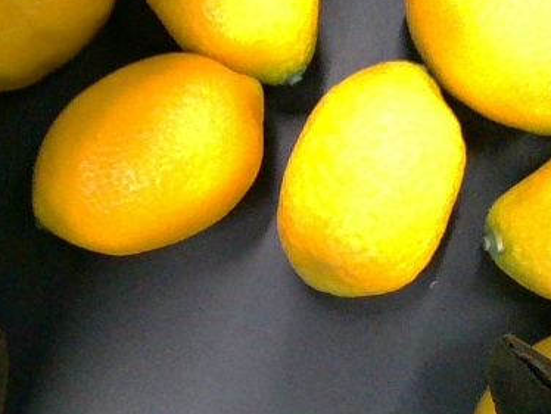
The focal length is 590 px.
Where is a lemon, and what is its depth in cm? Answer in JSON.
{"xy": [373, 171], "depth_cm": 16.6}
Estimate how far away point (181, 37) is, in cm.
20.0
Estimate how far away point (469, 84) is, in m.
0.174
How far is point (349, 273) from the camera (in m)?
0.173
